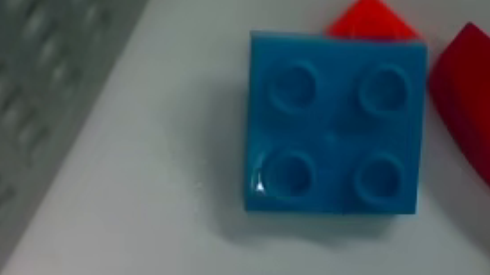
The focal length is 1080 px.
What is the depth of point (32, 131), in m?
0.15
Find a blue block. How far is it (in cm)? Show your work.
Location: (334, 136)
Endpoints: (248, 120), (421, 131)
Apparent size = sqrt((421 - 248)**2 + (131 - 120)**2) = 173 px
Actual size ~ 3.0 cm
Depth = focal length * actual size / apparent size = 1080 * 3.0 / 173 = 18.7 cm
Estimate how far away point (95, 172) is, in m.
0.20
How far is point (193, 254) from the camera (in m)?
0.19
